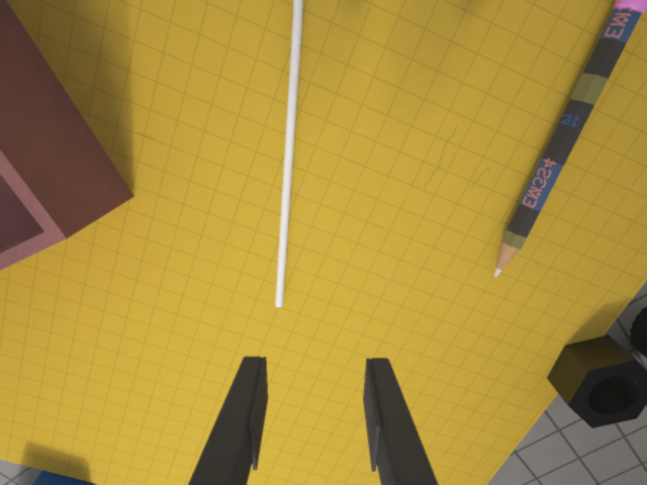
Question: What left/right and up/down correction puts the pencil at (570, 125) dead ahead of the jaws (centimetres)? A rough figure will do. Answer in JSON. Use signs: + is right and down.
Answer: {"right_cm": 8, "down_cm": -5}

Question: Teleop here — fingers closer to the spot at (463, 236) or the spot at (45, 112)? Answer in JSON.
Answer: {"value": "spot at (463, 236)"}

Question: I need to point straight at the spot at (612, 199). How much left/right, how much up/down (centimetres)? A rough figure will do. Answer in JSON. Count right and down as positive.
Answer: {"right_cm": 11, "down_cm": -3}

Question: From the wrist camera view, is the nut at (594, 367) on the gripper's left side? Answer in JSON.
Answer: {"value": false}

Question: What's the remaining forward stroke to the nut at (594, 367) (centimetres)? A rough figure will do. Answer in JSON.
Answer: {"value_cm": 5}

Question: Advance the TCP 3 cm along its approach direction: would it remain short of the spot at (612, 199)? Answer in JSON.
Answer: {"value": true}

